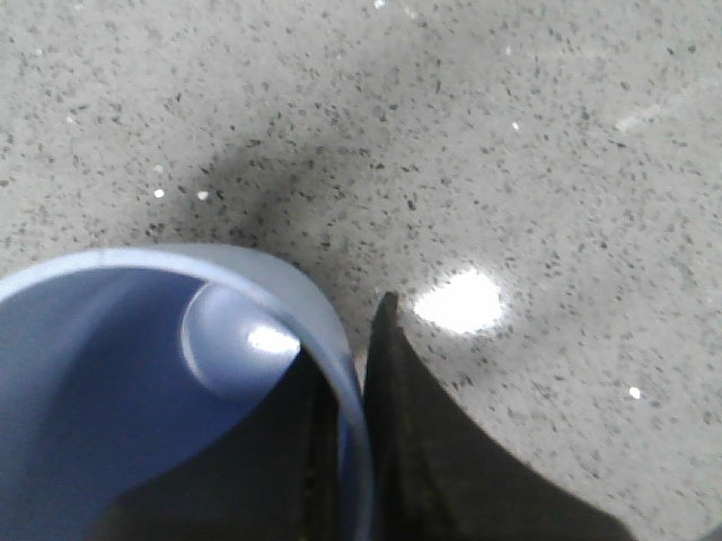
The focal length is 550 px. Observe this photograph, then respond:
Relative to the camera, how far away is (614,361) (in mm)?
195

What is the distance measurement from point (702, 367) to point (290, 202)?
0.15m

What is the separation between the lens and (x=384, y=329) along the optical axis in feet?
0.40

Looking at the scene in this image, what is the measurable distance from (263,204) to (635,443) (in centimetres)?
15.5

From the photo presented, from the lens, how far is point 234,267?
98 millimetres

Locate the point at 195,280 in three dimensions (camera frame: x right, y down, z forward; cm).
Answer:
(-5.6, 1.2, 18.6)

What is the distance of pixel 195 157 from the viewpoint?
195mm

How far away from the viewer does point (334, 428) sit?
9.0cm

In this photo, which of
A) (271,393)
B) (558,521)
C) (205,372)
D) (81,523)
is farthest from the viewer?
(205,372)

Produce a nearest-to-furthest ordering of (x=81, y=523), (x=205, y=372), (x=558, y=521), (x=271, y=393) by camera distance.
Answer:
(x=558, y=521) < (x=271, y=393) < (x=81, y=523) < (x=205, y=372)

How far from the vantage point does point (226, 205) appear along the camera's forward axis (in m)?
0.19

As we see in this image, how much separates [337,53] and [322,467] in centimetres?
15.5

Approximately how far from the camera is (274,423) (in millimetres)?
80

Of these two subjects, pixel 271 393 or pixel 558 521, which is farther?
pixel 271 393

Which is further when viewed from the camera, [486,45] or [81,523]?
[486,45]

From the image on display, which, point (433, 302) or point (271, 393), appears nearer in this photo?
point (271, 393)

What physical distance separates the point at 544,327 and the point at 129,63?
172 millimetres

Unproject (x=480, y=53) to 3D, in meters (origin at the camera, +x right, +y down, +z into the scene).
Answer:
(0.042, -0.068, 0.196)

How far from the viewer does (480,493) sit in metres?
0.06

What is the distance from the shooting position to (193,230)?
19.4 centimetres

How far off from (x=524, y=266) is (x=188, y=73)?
5.34 inches

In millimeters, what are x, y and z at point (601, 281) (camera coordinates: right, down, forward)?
(84, 13, 195)

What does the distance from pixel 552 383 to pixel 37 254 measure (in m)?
0.18
